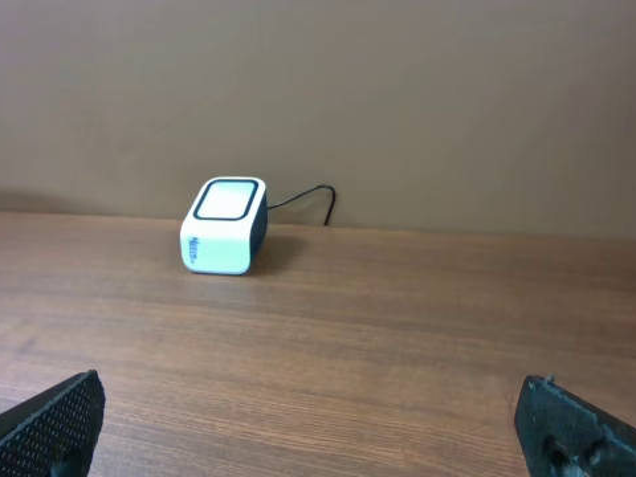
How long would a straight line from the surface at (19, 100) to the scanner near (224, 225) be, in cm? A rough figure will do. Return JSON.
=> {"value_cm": 45}
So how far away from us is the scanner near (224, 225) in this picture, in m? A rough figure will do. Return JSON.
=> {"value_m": 0.51}
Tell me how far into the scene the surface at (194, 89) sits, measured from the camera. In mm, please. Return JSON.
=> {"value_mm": 601}
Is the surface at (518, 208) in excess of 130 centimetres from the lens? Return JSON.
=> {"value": false}
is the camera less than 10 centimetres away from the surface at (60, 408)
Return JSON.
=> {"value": true}
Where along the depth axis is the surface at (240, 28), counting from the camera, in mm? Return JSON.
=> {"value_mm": 552}
